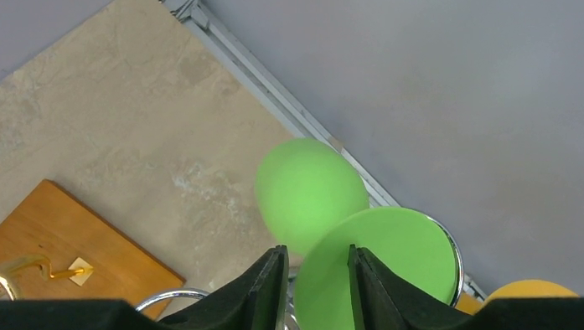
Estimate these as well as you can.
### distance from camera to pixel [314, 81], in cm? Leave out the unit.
48.2

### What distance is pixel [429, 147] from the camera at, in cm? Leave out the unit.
37.8

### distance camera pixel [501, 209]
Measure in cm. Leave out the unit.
35.2

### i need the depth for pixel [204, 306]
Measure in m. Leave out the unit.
0.085

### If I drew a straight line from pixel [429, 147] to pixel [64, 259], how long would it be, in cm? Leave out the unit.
44.3

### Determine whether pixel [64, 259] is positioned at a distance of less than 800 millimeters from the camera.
yes

